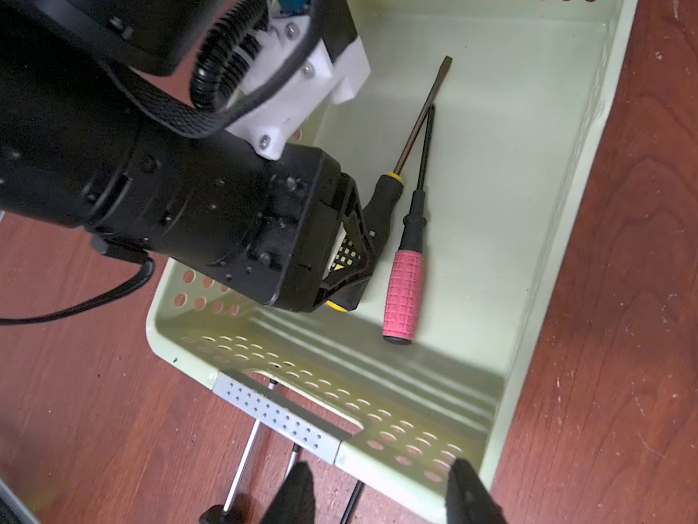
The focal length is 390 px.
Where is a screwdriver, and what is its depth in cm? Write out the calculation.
Location: (408, 271)
Opposite edges: (397, 343), (429, 108)
Size in the image = √((429 − 397)² + (343 − 108)²) = 237 px
Actual size ≈ 15.7 cm
Distance = focal length × actual size / size in the image = 390 × 15.7 / 237 = 25.8 cm
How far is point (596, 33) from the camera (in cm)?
25.8
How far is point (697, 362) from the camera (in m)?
0.206
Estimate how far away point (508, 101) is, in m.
0.269
